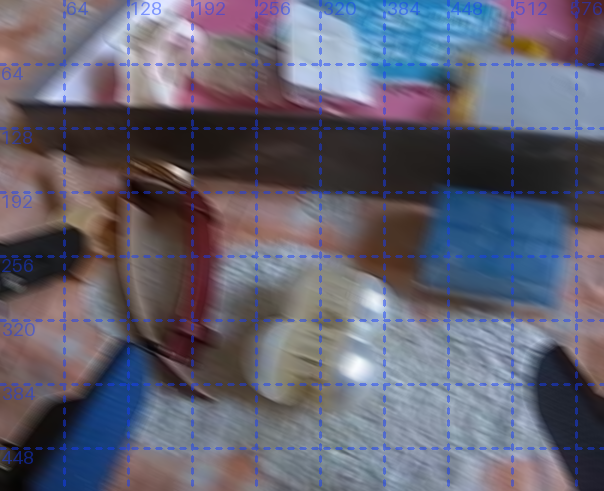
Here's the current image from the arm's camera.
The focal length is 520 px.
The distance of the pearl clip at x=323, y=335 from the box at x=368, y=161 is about 6.6 cm.
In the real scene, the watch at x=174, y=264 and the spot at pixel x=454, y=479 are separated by 12.6 cm, point to point.
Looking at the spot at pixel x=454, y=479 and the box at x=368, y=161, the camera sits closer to the spot at pixel x=454, y=479.
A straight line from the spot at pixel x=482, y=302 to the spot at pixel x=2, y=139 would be 29.1 cm long.
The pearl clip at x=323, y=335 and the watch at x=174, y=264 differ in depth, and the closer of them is the pearl clip.
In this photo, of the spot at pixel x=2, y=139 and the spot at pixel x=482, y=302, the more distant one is the spot at pixel x=2, y=139.
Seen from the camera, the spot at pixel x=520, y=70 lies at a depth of 15.6 cm.
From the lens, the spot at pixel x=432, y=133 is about 15.2 cm away.
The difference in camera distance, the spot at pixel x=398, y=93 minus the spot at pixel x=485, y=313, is 6.0 cm.
